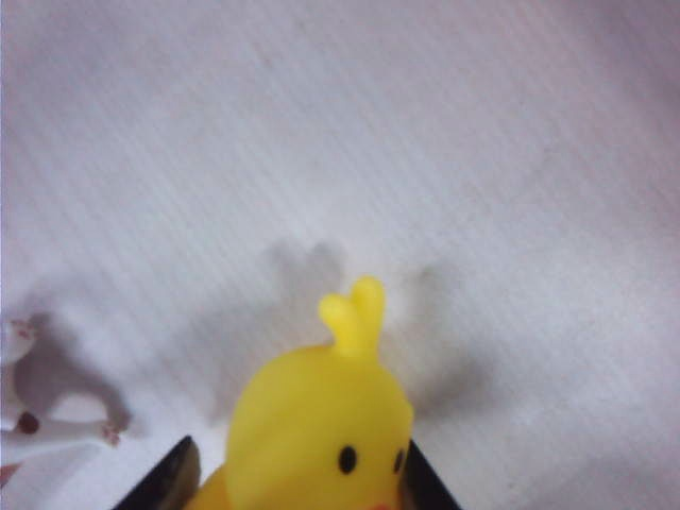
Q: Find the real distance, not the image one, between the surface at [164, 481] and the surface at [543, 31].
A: 11.0 cm
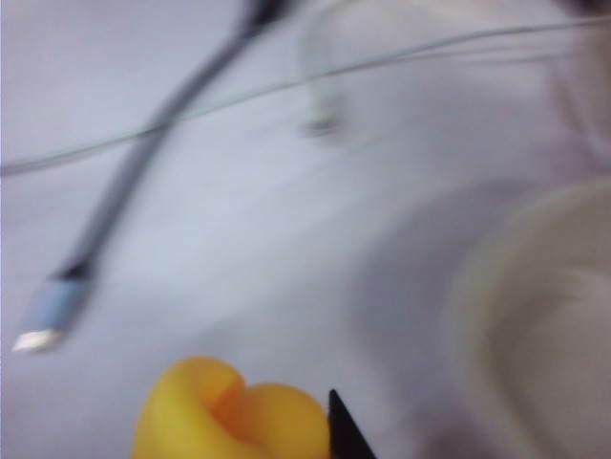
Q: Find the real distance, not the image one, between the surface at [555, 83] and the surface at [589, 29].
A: 5.0 cm
